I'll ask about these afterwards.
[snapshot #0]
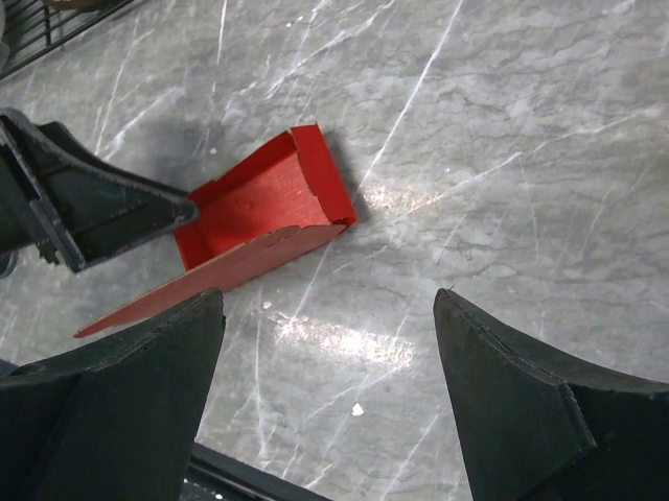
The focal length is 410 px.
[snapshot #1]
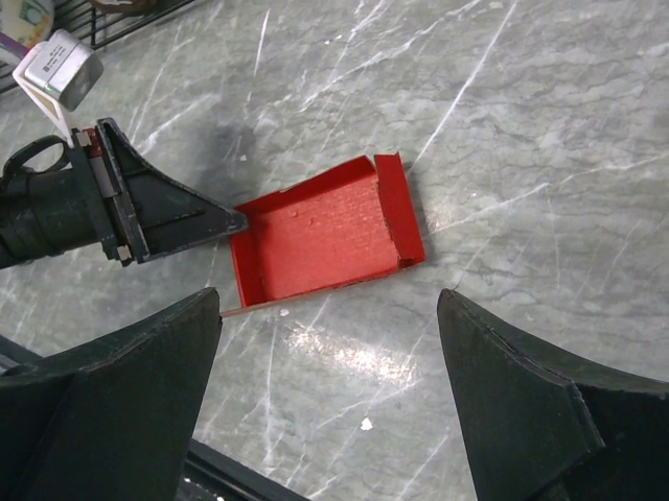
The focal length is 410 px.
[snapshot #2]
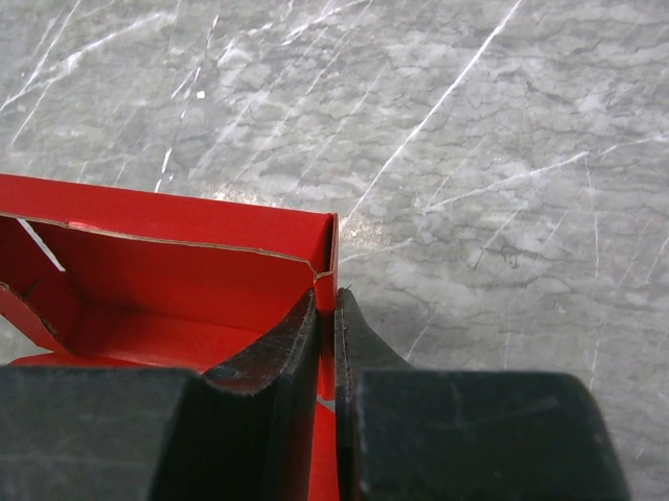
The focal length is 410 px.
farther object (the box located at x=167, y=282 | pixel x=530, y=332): Pixel x=530, y=332
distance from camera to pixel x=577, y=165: 22.4 centimetres
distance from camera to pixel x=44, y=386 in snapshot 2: 3.3 centimetres
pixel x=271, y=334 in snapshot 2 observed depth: 9.9 centimetres
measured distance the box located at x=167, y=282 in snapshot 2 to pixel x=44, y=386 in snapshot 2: 14.9 centimetres
